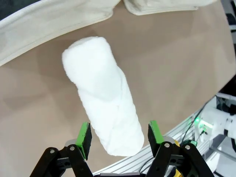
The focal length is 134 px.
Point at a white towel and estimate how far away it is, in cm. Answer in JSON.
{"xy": [105, 99], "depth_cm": 19.5}
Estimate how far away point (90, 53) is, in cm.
17.6
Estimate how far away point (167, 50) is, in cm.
30.8
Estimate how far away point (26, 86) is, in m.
0.211
